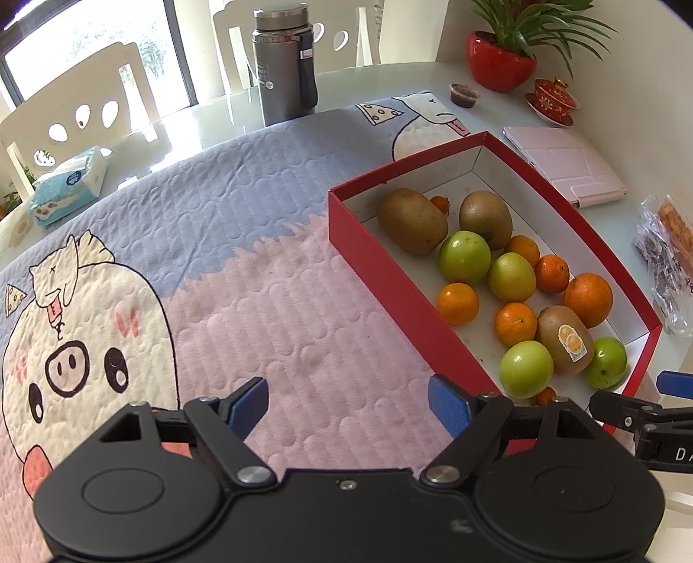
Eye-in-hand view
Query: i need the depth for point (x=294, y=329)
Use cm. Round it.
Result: Its depth is about 27 centimetres.
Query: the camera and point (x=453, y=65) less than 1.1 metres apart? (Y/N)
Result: Y.
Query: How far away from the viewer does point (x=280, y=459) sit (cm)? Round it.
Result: Roughly 22 centimetres from the viewpoint.
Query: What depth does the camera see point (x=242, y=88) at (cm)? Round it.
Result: Close to 53 centimetres.
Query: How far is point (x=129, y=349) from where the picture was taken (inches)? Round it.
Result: Roughly 10 inches.
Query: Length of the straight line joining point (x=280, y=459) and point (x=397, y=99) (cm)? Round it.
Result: approx 47 centimetres
